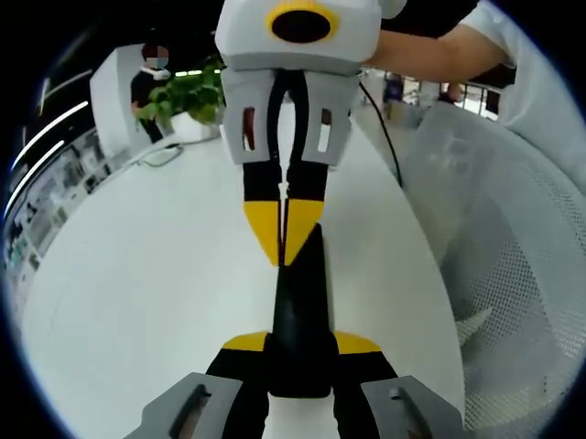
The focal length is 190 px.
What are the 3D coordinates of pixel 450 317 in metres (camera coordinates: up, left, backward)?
(-0.068, -0.122, -0.117)

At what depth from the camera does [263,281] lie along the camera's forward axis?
15.7 centimetres

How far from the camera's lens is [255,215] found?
111mm

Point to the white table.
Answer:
(137, 274)

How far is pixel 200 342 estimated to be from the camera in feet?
0.381

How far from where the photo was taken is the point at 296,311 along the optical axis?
125mm

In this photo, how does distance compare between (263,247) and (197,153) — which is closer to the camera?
(263,247)

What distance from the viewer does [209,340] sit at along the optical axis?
11.8 cm

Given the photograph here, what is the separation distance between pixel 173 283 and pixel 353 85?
219 millimetres

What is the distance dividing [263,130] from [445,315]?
18.9cm

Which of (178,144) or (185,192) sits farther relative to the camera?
(178,144)

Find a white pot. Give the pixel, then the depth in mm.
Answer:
(196, 124), 502 mm

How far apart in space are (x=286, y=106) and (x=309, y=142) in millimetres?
1213

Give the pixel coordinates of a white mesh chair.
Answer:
(512,274)

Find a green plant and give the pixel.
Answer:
(188, 91)

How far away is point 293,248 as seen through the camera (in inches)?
4.88

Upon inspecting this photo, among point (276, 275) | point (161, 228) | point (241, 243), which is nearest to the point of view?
point (276, 275)

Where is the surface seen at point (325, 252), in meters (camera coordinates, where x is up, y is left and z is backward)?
(-0.016, -0.020, -0.177)

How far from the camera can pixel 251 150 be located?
99 millimetres

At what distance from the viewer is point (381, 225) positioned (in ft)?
0.657

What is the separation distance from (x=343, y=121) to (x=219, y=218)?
0.599 ft
